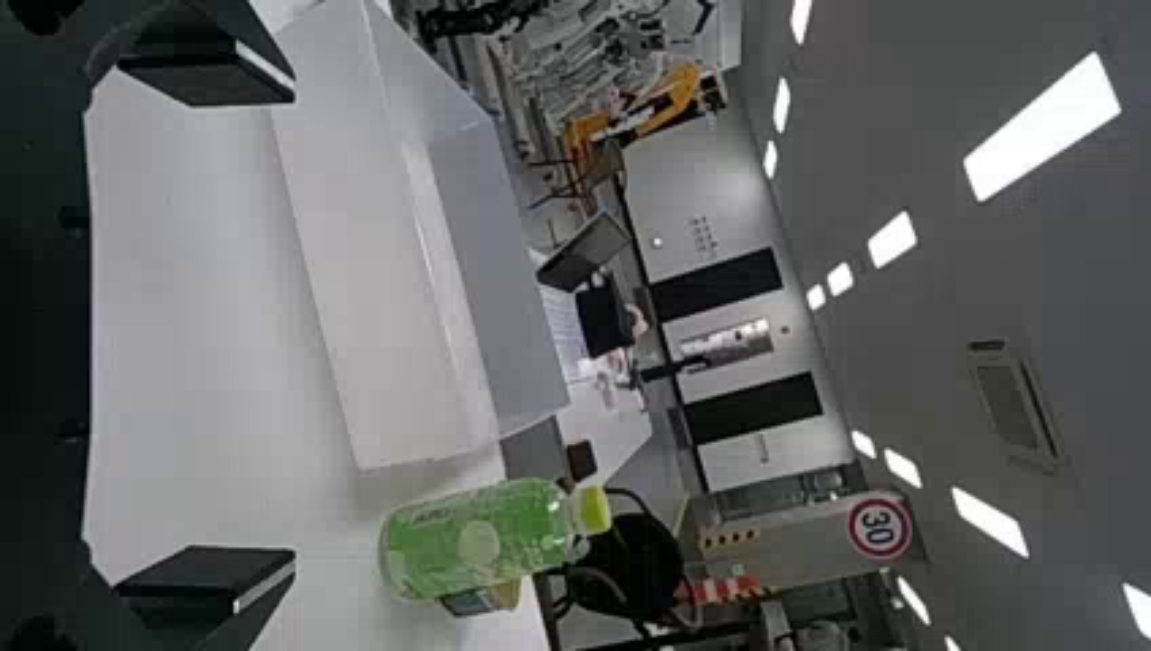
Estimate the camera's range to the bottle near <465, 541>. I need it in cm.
around 38.4 cm
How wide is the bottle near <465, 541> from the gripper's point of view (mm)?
around 61 mm
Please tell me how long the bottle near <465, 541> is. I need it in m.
around 0.159 m
